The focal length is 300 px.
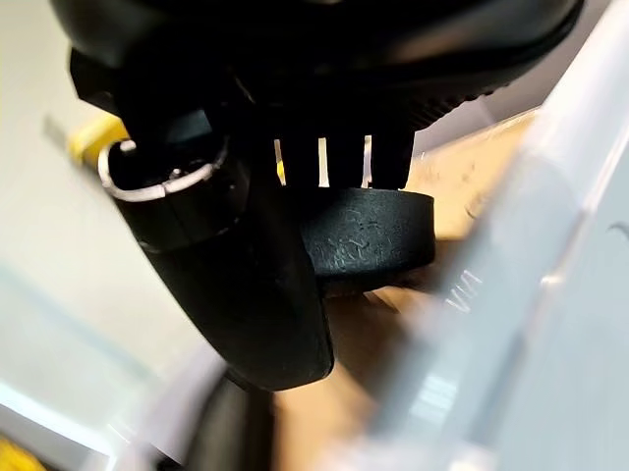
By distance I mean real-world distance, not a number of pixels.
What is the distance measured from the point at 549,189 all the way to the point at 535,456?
9.1 centimetres

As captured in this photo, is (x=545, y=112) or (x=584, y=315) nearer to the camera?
(x=584, y=315)

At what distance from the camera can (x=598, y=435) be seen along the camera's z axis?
0.106 metres

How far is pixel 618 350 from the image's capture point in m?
0.107

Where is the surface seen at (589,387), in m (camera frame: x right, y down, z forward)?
(0.096, 0.050, 0.102)

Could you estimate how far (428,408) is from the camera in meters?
0.102

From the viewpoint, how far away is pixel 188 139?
0.062m

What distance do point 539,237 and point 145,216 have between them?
0.118 meters

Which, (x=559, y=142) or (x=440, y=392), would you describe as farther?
(x=559, y=142)

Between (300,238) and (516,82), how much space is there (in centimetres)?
27.4

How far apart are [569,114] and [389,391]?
145 mm

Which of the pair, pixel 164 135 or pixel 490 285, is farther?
pixel 490 285

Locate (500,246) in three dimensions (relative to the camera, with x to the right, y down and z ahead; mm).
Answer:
(64, 1, 101)

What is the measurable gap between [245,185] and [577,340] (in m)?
0.120

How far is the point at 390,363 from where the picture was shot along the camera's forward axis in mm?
159

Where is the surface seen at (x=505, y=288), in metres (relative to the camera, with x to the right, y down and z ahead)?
(0.063, 0.015, 0.097)

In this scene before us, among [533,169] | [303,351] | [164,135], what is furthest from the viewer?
[533,169]

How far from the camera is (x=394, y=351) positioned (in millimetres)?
155

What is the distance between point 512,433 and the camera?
0.295 feet

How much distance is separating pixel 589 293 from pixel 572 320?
0.039ft

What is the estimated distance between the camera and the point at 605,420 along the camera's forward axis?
10.5 cm

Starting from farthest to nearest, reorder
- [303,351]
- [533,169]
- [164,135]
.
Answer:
[533,169], [303,351], [164,135]

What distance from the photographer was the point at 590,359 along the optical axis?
10.3 cm
